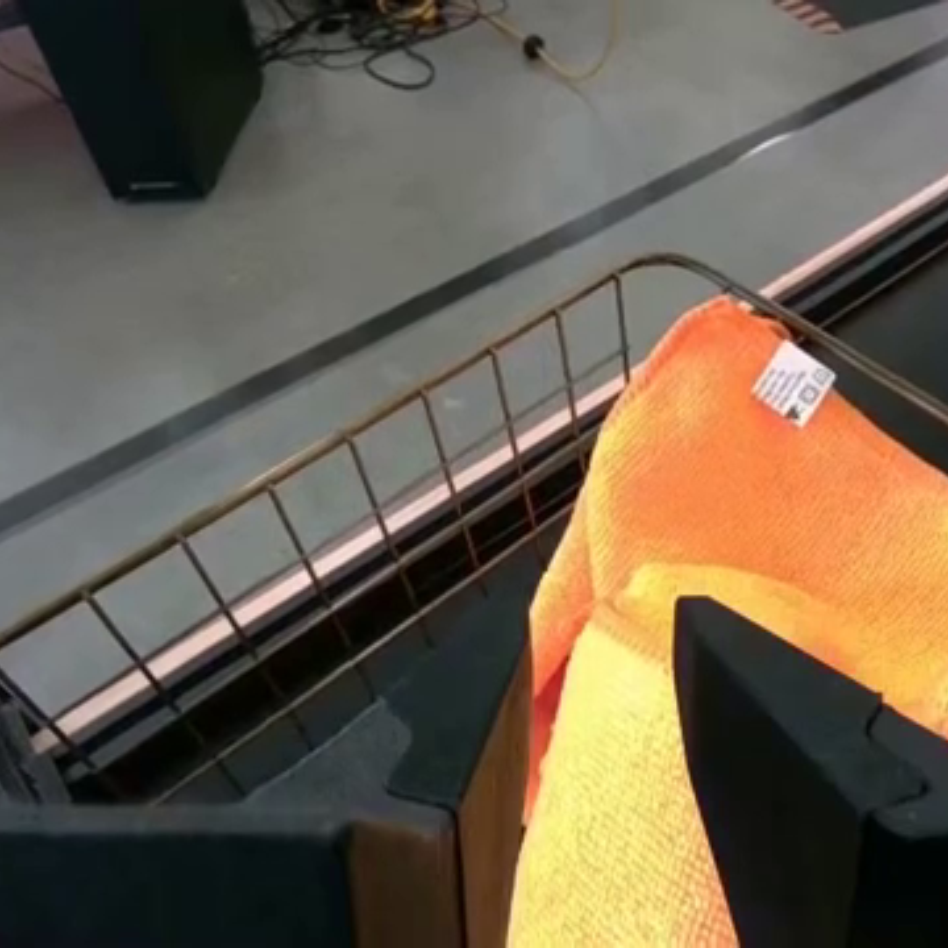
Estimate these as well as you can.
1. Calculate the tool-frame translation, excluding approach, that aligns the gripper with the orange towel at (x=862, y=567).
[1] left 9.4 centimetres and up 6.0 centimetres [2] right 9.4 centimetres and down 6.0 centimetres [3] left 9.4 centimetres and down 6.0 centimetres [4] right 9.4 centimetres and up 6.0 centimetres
2
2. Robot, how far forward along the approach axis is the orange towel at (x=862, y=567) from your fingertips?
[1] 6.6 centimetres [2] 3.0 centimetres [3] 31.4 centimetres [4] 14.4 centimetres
4
